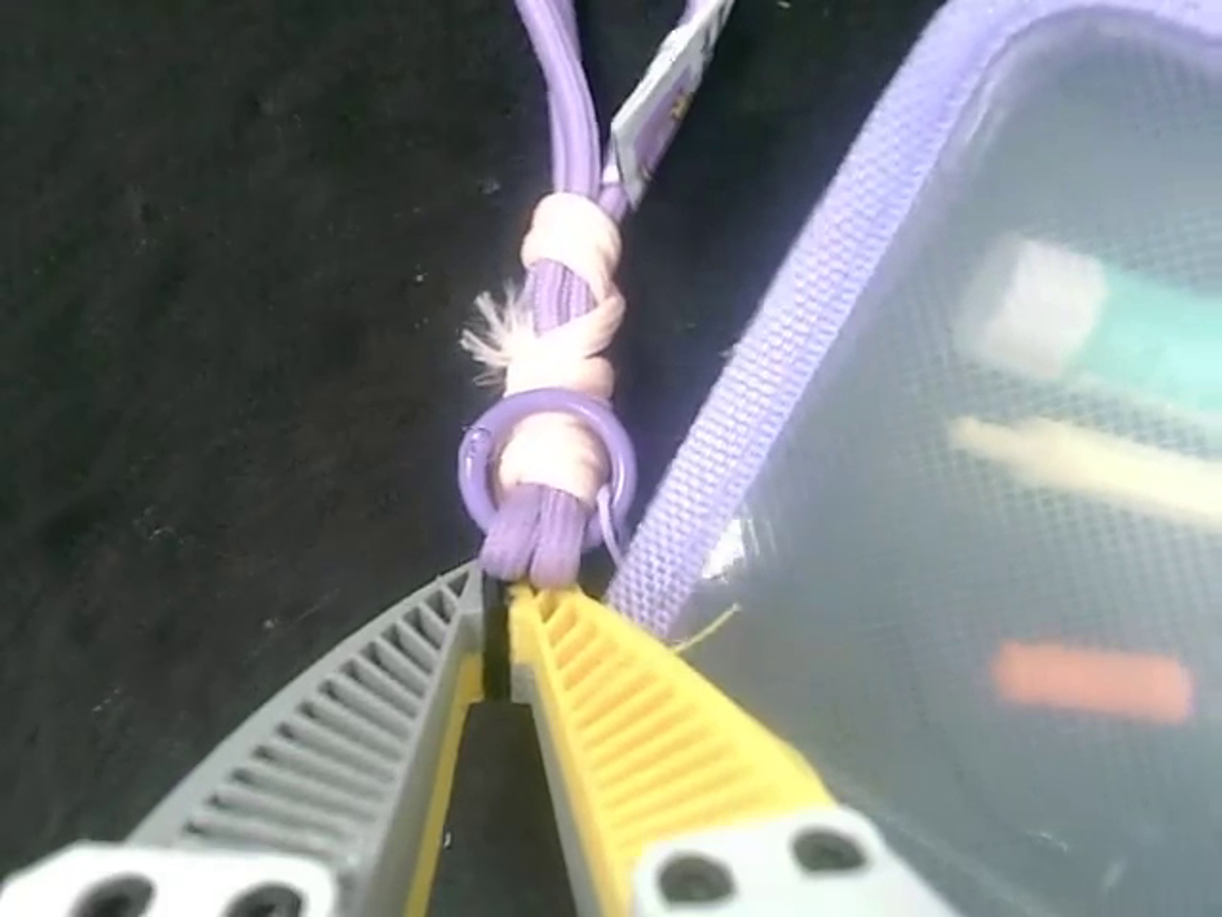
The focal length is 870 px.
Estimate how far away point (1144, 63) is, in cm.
14.7
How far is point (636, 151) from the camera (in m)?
0.143
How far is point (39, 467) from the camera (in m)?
0.150
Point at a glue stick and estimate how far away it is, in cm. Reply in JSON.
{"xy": [1062, 316], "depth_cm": 14.4}
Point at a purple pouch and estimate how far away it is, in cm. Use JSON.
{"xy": [944, 482], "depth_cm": 14.3}
